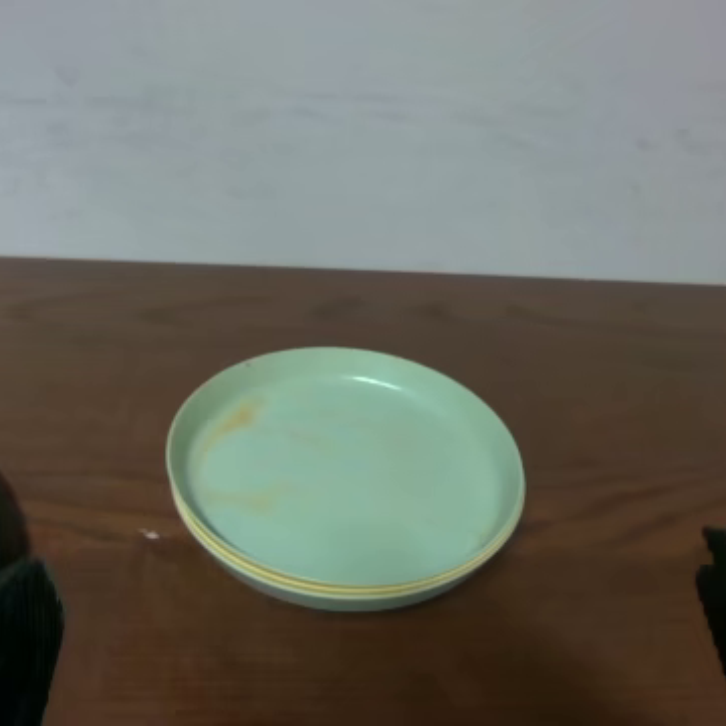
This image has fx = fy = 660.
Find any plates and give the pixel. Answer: (345, 474)
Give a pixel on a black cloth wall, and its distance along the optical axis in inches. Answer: This image doesn't seem to have a black cloth wall in it.
